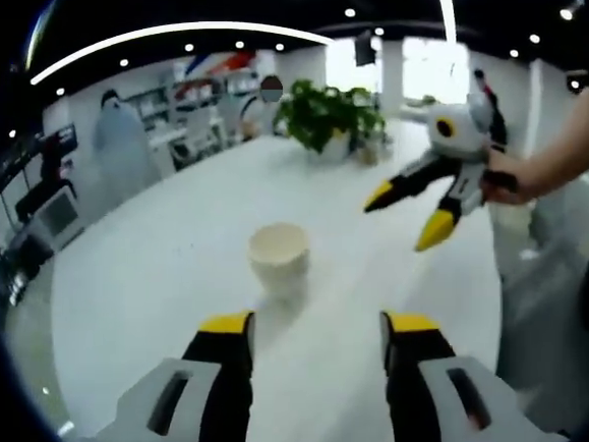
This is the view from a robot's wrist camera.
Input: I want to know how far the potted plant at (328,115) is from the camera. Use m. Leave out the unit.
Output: 0.602
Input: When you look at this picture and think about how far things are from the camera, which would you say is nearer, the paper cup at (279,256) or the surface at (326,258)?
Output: paper cup at (279,256)
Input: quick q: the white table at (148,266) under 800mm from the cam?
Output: Yes
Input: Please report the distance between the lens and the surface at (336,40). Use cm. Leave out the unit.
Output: 395.0
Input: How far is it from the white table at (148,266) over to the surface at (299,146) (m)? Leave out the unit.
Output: 0.829
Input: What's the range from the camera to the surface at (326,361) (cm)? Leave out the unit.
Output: 22.3
